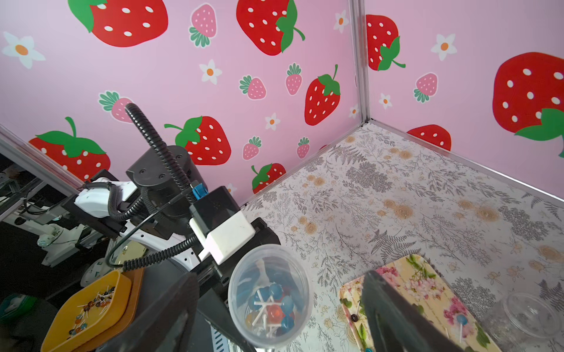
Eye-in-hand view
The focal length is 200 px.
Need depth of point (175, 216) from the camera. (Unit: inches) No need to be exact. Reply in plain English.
About 9 in.
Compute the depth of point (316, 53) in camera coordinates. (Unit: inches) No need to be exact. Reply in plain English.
27 in, roughly.
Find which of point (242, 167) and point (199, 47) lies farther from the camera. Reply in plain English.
It would be point (242, 167).
